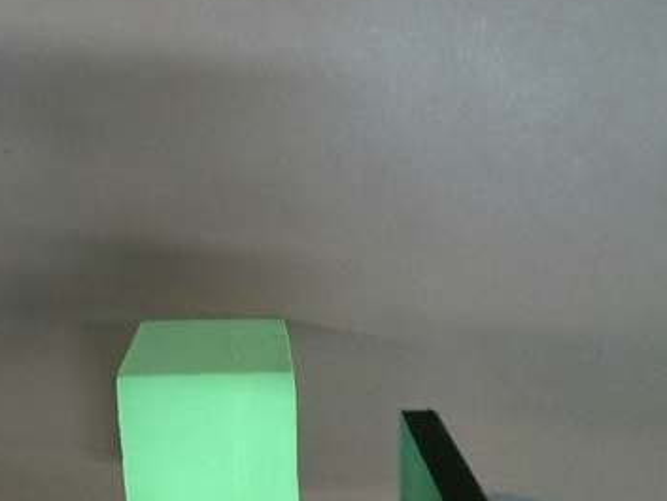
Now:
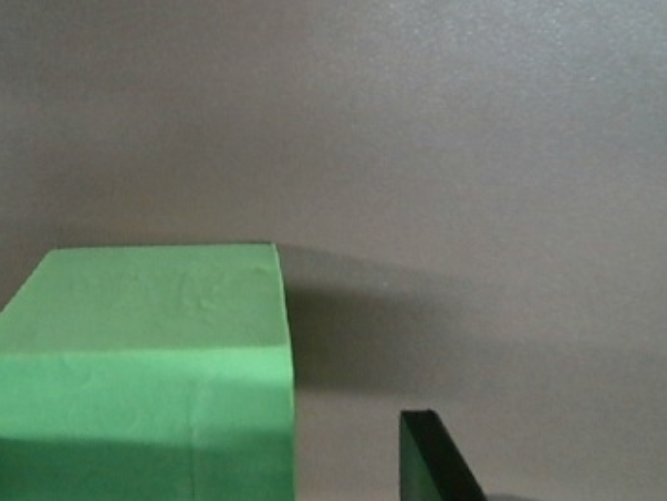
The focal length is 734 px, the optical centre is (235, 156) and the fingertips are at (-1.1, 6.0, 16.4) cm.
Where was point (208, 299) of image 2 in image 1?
[246, 349]
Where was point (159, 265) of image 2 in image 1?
[213, 331]
